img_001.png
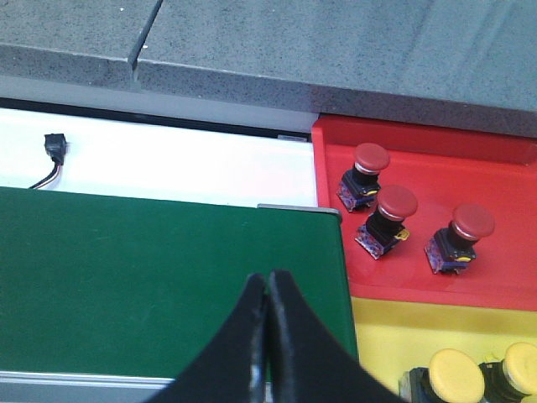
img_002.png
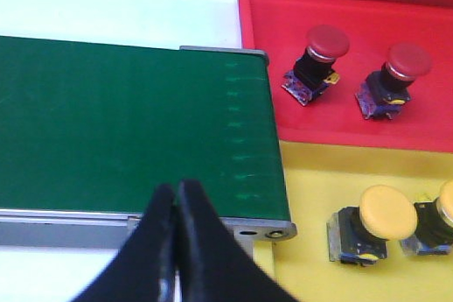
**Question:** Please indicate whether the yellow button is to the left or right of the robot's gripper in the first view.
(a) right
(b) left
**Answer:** (a)

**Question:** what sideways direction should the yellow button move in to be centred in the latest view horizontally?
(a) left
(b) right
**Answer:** (a)

